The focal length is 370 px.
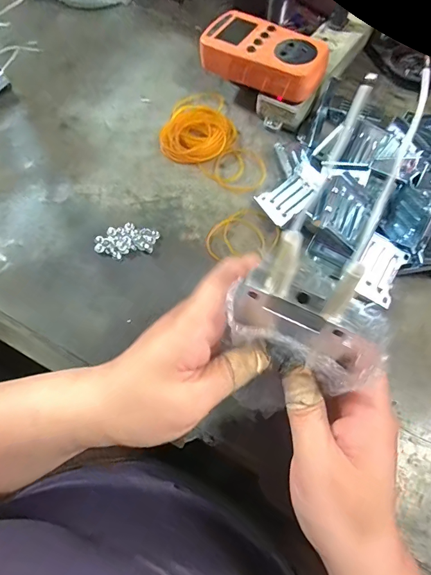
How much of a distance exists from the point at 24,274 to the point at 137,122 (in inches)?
8.18

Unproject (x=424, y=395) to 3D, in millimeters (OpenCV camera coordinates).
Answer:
(170, 88, 298)

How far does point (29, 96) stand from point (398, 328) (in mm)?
462

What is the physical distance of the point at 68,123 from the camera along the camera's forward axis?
40.5 centimetres

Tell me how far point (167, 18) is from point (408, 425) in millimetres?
543

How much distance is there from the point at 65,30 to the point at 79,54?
0.041 metres

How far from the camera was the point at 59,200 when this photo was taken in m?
0.364

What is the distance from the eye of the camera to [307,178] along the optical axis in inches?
13.92

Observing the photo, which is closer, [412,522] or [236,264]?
[236,264]

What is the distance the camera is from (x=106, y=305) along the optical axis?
13.03 inches

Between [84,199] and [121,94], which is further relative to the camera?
[121,94]

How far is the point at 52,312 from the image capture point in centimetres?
32.2

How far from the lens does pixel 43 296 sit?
32.6 cm

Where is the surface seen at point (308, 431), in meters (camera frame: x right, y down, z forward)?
(0.050, 0.077, 0.197)

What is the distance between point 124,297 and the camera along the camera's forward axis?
335 mm

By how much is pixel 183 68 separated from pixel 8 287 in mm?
319

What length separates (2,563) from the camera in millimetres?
183

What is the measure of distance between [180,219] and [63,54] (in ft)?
0.865

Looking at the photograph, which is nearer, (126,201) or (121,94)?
(126,201)

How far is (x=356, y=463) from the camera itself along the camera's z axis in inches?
7.31

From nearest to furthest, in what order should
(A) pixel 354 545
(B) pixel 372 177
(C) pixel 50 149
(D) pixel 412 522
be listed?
(A) pixel 354 545
(D) pixel 412 522
(B) pixel 372 177
(C) pixel 50 149

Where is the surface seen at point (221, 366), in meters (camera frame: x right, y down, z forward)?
(0.003, 0.044, 0.203)

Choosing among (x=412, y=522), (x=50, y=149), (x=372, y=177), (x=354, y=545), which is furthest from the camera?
(x=50, y=149)
